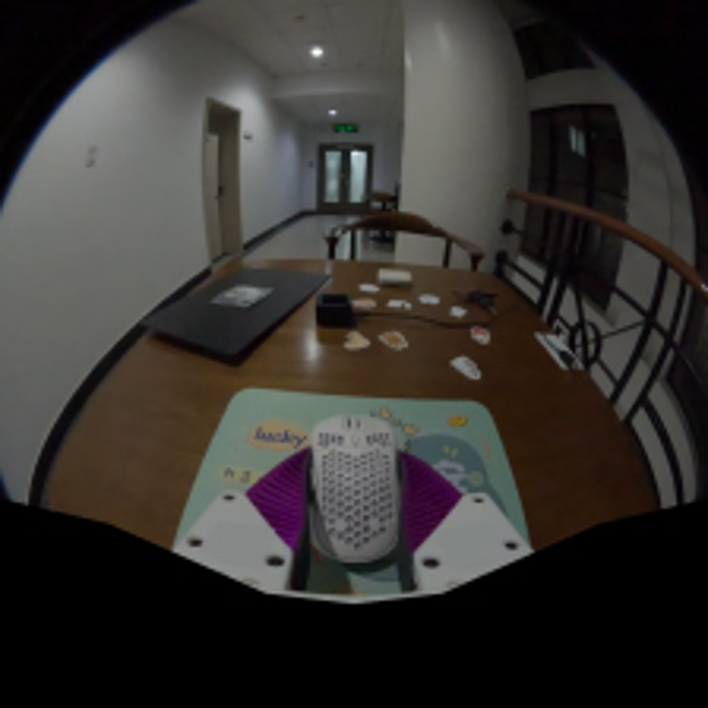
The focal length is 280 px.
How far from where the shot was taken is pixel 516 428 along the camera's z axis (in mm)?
241

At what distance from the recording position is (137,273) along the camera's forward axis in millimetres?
1498

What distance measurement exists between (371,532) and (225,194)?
3823mm

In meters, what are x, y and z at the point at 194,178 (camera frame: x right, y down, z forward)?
(-1.503, -1.637, 1.857)

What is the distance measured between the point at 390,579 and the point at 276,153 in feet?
17.41

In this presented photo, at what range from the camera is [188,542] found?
61mm

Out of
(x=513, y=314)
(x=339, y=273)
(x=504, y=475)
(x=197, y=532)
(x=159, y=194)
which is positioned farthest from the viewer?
(x=159, y=194)

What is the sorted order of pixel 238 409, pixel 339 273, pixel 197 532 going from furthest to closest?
1. pixel 339 273
2. pixel 238 409
3. pixel 197 532

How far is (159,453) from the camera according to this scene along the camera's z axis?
0.19m

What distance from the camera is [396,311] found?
0.44m

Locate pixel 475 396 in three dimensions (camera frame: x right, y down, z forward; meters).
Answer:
(0.133, 0.048, 0.282)

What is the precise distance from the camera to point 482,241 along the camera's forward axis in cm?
133.3

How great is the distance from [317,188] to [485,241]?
5.88 m

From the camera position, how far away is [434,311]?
1.472ft

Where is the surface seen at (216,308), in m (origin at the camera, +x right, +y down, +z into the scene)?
(-0.223, -0.073, 0.404)

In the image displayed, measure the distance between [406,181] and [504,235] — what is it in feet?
2.22

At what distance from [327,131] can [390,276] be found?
6.77m

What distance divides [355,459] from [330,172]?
7.02m

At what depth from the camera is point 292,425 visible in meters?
0.24

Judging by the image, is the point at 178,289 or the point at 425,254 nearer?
the point at 425,254

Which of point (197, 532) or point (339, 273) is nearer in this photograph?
point (197, 532)

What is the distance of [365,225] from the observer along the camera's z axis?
48.82 inches

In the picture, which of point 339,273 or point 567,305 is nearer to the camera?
point 339,273
